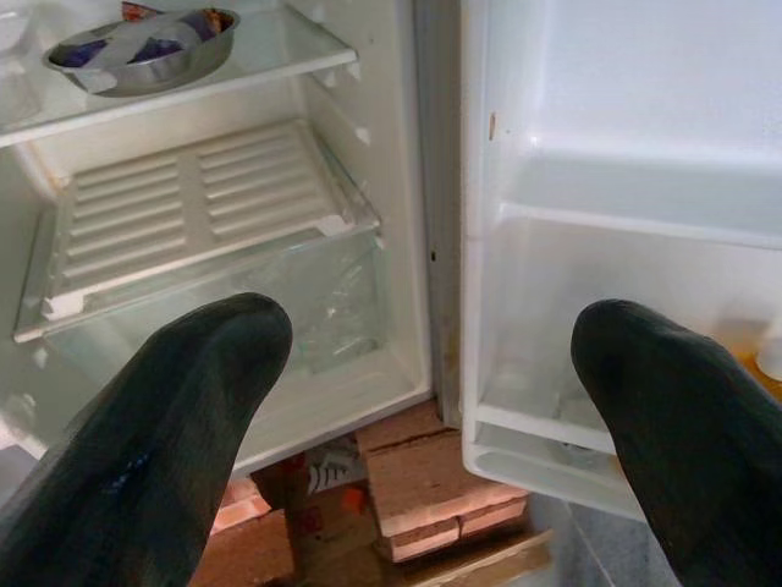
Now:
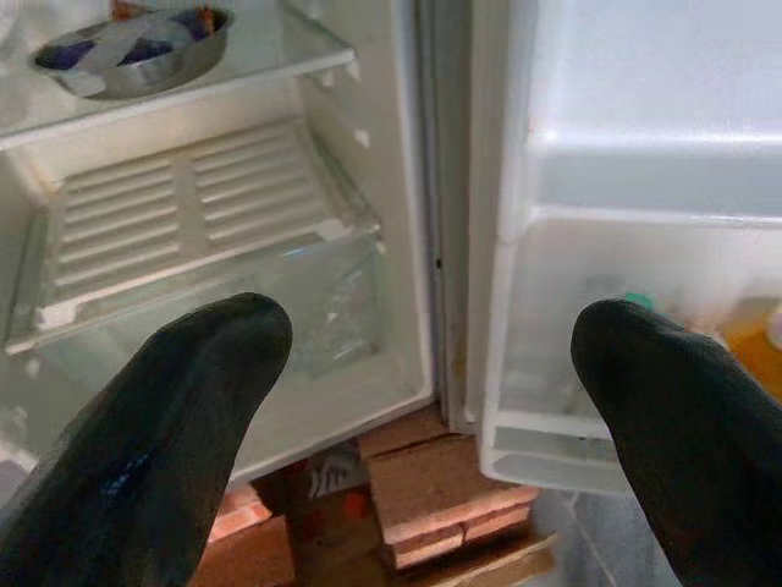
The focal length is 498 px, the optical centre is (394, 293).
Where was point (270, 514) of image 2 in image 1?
[269, 508]
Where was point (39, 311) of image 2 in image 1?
[47, 301]
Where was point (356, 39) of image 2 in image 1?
[357, 41]
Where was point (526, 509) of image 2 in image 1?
[522, 503]
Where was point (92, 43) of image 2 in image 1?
[104, 42]
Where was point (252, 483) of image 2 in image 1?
[252, 476]
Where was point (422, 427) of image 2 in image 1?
[420, 422]
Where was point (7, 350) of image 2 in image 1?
[16, 339]
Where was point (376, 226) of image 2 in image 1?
[376, 223]
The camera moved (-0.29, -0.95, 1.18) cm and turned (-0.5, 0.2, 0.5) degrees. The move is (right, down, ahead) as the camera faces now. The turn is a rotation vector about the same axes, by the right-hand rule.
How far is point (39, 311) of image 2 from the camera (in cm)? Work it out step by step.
Match in image 1: (47, 301)
Lens distortion: small
With the camera's turn undone = (47, 301) rotated by (0.5, -0.2, -0.5) degrees = (45, 300)
Parallax in y = 300 - 311 = -11 px
Pixels from centre = 300 - 293 = 7 px
Depth = (focal length * move down - pixels from centre * move ahead) / parallax = (498 * (-0.95) - 7 * 1.18) / (-11) = (-473.1 - 8.26) / (-11) = -481.36 / (-11) = 43.8 cm
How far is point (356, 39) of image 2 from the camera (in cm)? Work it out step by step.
Match in image 1: (357, 41)
Lens distortion: small
With the camera's turn undone = (357, 41) rotated by (0.5, -0.2, -0.5) degrees = (353, 36)
Parallax in x = 353 - 356 = -3 px, too small to triangulate
Depth ≈ 36.6 cm
